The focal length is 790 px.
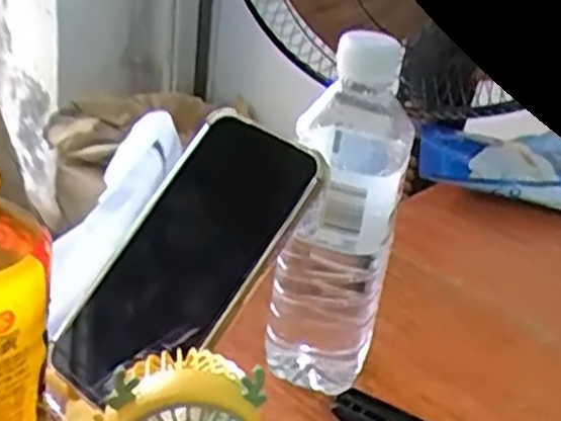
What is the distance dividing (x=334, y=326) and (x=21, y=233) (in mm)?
188

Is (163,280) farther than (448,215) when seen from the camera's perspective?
No

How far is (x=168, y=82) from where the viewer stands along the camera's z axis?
1507mm

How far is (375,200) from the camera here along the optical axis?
1.419ft

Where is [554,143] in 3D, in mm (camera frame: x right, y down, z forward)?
(294, -72, 851)

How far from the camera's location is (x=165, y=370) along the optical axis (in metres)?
0.330

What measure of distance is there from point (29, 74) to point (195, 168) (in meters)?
1.367

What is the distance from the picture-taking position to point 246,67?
1.552 metres

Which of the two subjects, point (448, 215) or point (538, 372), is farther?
point (448, 215)

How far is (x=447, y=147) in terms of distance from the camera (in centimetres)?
75.1

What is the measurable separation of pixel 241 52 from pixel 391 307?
104.2 cm

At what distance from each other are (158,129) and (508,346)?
0.370m

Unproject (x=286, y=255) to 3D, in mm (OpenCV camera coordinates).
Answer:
(4, 27, 484)

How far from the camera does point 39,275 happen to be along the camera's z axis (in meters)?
0.314

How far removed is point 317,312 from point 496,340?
0.571 feet

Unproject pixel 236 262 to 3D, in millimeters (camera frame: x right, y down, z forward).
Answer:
(-23, 26, 401)

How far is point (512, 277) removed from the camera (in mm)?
648

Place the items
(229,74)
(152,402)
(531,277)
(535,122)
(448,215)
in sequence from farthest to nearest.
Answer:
1. (229,74)
2. (535,122)
3. (448,215)
4. (531,277)
5. (152,402)

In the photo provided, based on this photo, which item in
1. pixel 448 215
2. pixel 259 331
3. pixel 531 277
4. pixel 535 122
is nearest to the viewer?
pixel 259 331

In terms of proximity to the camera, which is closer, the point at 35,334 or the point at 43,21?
the point at 35,334

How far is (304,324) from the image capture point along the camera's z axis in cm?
46.9

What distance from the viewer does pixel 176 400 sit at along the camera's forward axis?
0.315 metres

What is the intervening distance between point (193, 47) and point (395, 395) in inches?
44.05
